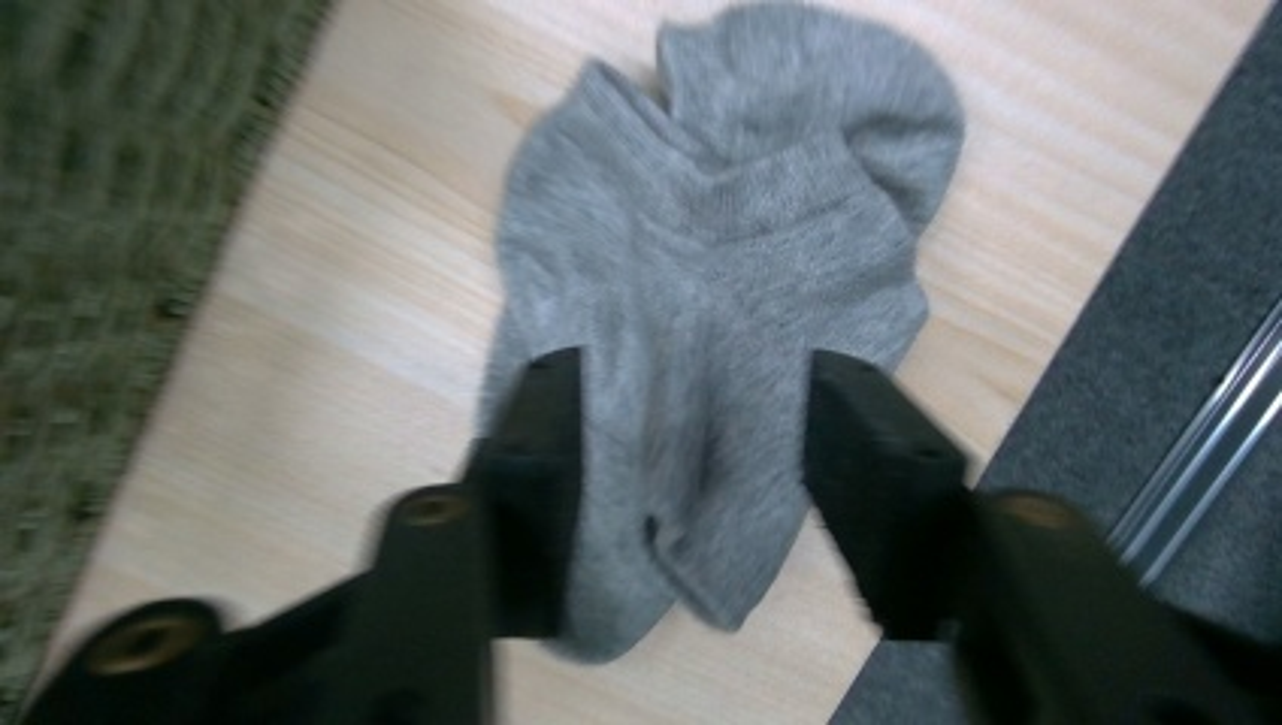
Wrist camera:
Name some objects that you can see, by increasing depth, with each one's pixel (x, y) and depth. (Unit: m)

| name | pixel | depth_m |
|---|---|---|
| green woven rug | [134, 131] | 0.112 |
| gray sock | [696, 252] | 0.144 |
| dark gray mat | [1186, 291] | 0.822 |
| metal rod | [1247, 400] | 0.845 |

